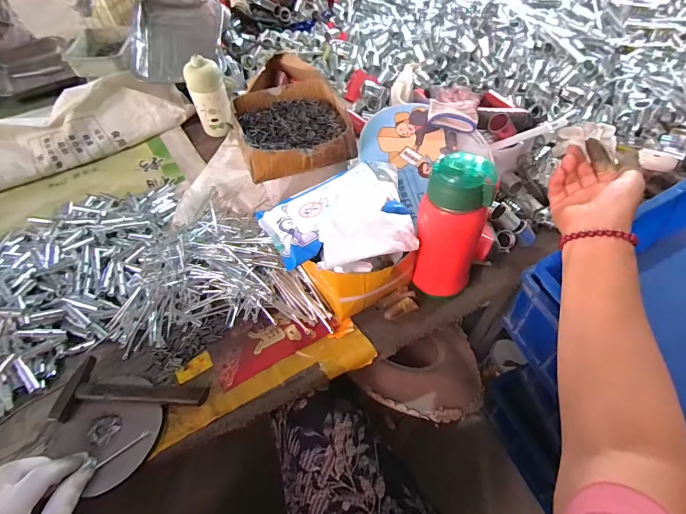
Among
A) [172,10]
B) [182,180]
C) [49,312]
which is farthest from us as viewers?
[172,10]

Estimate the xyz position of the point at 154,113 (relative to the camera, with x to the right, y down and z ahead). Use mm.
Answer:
(-393, -299, 759)

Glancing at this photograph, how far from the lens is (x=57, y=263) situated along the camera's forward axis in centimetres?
53.1

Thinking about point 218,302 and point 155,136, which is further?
point 155,136

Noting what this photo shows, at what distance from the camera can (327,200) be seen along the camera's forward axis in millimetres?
469

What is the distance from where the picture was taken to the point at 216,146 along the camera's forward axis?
0.774 meters

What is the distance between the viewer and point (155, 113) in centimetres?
76.0

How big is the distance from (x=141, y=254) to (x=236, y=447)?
1.951ft

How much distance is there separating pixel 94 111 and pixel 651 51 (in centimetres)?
126.8

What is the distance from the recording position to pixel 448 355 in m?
0.751

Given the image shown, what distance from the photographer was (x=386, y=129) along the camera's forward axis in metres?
0.584

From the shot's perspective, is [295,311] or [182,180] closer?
[295,311]

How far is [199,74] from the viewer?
68.5 cm

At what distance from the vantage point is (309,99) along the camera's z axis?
0.618 m

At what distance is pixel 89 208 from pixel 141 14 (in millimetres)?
496

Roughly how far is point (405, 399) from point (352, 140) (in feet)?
1.471

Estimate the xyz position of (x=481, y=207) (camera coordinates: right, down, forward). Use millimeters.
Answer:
(152, -54, 401)

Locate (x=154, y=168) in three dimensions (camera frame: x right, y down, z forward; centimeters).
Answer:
(-37.0, -17.4, 71.4)

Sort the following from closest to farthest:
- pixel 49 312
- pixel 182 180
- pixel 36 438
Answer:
pixel 36 438 < pixel 49 312 < pixel 182 180

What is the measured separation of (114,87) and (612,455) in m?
0.953

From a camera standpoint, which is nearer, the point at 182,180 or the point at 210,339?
the point at 210,339

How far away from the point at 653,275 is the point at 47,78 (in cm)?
141.7

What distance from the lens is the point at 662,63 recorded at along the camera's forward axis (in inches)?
32.70
